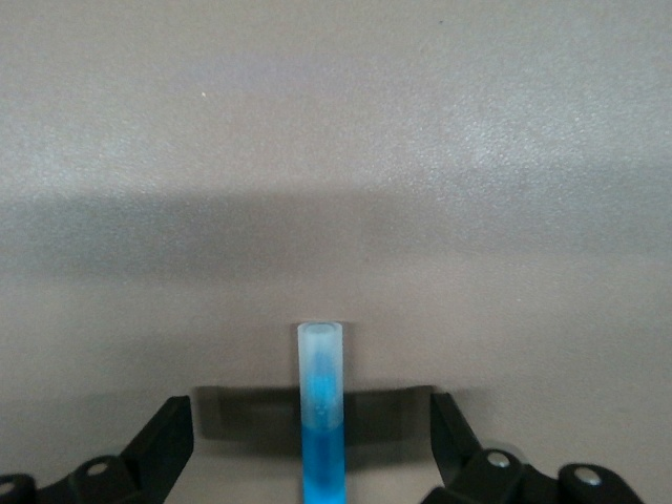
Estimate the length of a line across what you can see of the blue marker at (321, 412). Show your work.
True size: about 1.5 cm
Opposite edges: (301, 413), (344, 412)
Apparent size = sqrt((344 - 301)^2 + (413 - 412)^2) = 43 px
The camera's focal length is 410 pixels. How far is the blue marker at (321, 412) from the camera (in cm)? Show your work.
Depth = focal length * true size / apparent size = 410 * 1.5 / 43 = 14.3 cm
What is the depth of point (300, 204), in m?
0.136
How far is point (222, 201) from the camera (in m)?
0.137
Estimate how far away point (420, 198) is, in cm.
13.6
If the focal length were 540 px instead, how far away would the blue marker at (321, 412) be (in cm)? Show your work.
Depth = focal length * true size / apparent size = 540 * 1.5 / 43 = 18.8 cm
